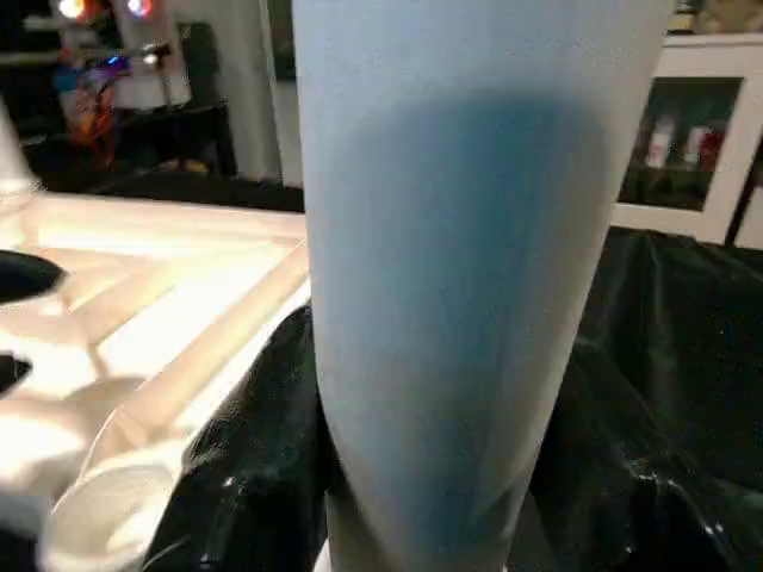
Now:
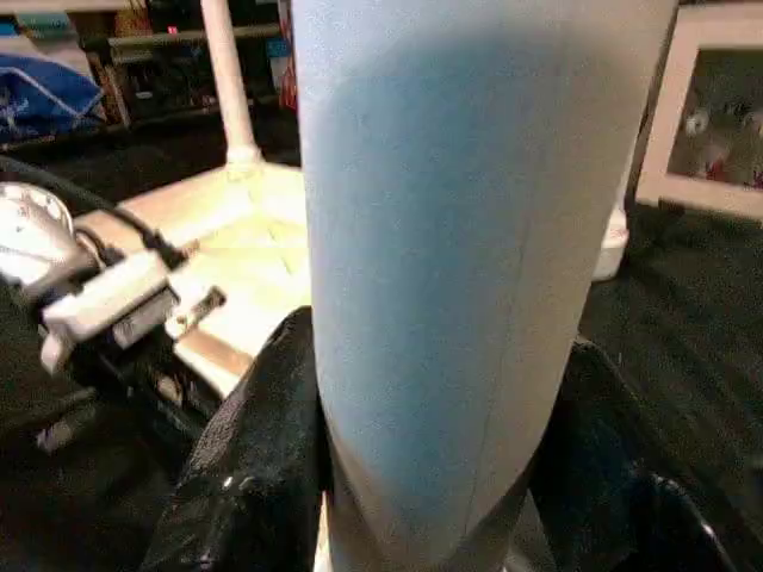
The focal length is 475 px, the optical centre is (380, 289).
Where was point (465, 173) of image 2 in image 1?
moved
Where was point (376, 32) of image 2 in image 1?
moved
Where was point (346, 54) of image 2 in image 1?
moved
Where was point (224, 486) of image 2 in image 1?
on the gripper
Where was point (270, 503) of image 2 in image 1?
on the gripper
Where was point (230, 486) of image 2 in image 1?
on the gripper
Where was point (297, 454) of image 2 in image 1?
on the gripper
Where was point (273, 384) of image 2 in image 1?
on the gripper
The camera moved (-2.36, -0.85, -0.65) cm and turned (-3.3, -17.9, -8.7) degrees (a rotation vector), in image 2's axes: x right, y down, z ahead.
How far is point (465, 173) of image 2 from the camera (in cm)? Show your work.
In image 1: it moved, so can't triangulate
Depth by eye: about 4.8 cm
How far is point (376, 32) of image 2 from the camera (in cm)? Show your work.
In image 1: it moved, so can't triangulate
Depth by eye: about 4.4 cm
